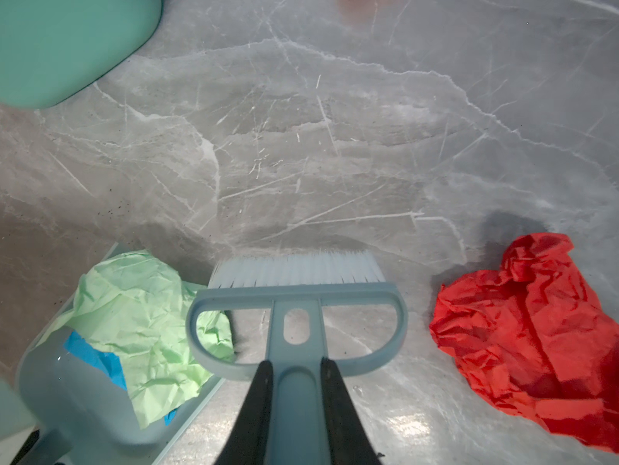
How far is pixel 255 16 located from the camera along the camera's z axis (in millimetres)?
224

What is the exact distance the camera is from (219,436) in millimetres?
186

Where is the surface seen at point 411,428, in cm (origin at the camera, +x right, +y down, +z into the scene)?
(6.6, 11.9, 17.8)

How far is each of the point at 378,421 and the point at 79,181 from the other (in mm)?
297

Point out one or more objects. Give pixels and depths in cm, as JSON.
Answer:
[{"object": "brush", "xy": [296, 293], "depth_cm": 11.7}, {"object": "red scrap", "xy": [537, 334], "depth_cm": 15.9}]

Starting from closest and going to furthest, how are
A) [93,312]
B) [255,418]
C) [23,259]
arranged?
[255,418]
[93,312]
[23,259]

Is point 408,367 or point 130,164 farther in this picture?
point 130,164

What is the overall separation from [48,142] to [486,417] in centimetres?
40.3

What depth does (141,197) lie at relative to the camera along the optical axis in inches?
8.35

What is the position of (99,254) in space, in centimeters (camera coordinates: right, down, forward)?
(-17.5, 1.7, 20.9)

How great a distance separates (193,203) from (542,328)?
0.247 metres

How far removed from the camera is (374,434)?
0.587 feet

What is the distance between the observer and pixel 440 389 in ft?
0.587

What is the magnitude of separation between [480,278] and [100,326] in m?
0.244

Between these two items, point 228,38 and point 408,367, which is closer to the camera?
point 408,367

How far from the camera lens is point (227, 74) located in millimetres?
219

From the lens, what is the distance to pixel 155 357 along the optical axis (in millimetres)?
164

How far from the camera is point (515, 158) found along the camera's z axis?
193 mm
